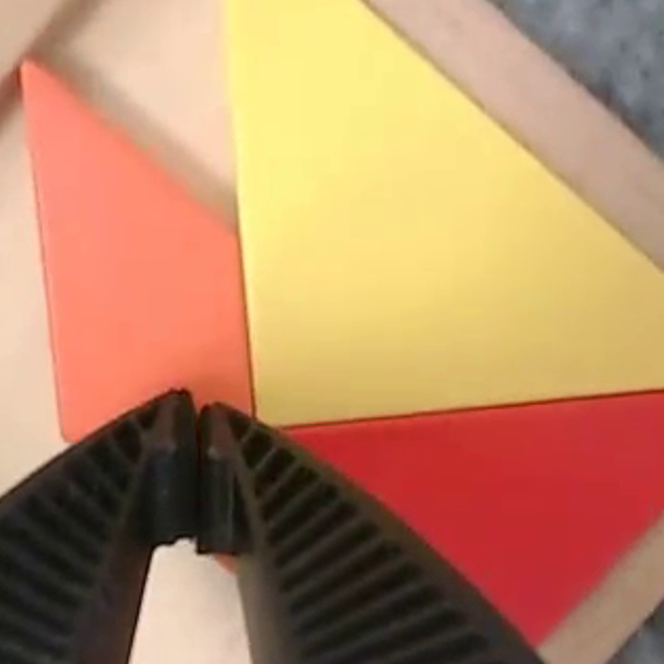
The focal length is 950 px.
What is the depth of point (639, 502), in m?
0.125
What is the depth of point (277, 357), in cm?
12.3
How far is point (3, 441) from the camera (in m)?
0.128
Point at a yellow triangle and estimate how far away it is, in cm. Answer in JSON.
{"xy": [428, 272], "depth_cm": 12.2}
